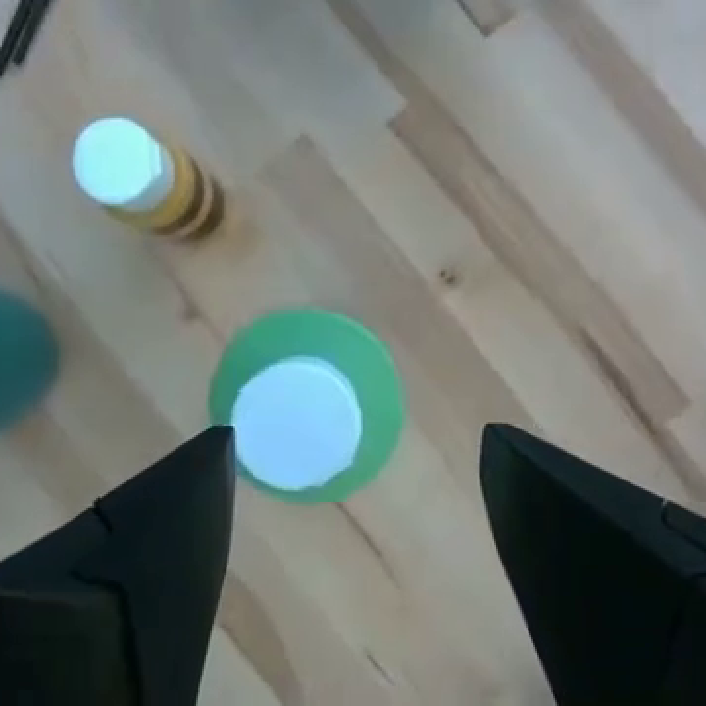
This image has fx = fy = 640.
- lateral move to align with the large green bottle at (301,424): Left: 0.013 m.
- the large green bottle at (301,424) depth: 0.134 m.
